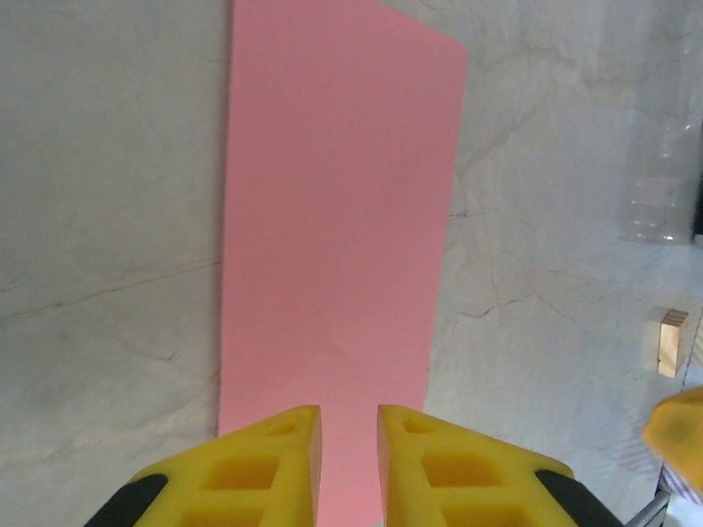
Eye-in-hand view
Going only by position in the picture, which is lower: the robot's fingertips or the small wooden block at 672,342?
The robot's fingertips.
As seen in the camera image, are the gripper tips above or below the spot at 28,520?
Above.
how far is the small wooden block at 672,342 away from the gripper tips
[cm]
43.7 centimeters.
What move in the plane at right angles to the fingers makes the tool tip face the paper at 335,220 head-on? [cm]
Left: 0.4 centimeters and up: 2.3 centimeters.
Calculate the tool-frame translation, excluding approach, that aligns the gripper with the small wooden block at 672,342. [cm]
Right: 30.8 centimeters and down: 16.9 centimeters.
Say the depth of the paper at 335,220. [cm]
14.4 centimeters.
